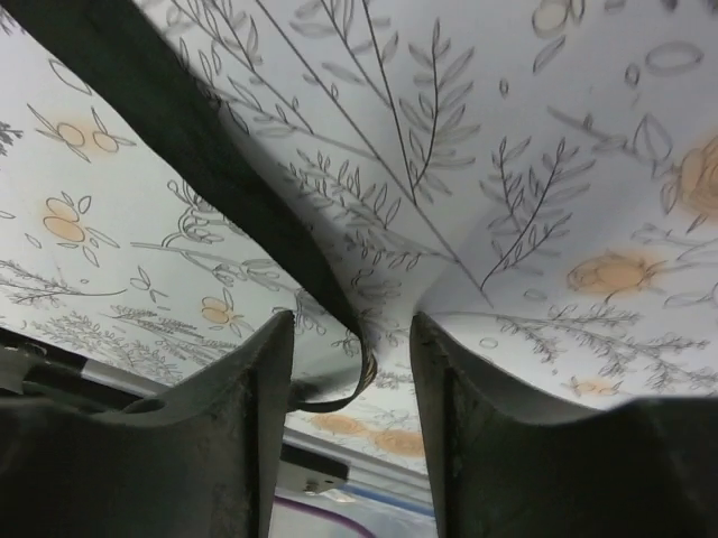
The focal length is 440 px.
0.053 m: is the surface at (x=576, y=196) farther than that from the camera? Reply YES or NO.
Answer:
YES
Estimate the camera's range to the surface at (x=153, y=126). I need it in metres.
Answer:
0.105 m
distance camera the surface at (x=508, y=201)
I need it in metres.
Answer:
0.107 m
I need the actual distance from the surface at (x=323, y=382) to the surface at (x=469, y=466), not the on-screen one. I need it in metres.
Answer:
0.130 m
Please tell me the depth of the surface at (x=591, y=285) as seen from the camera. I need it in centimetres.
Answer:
12.5 cm
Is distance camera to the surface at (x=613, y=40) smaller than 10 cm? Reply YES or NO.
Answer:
YES
